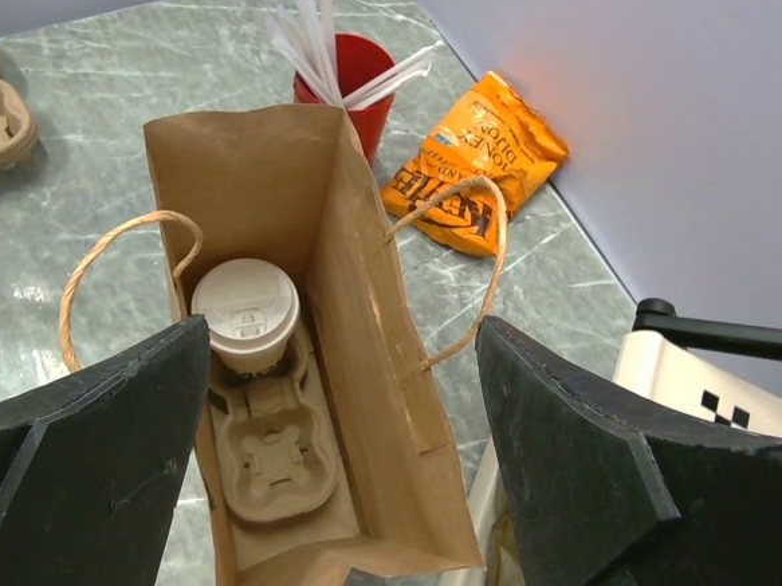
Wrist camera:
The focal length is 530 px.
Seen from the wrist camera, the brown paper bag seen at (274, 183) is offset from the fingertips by 6.0 centimeters to the left.
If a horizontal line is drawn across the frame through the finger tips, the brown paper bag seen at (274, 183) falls above it.
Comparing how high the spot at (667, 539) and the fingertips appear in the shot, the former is lower.
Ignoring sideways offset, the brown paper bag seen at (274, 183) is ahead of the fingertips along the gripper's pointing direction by 20.3 centimeters.
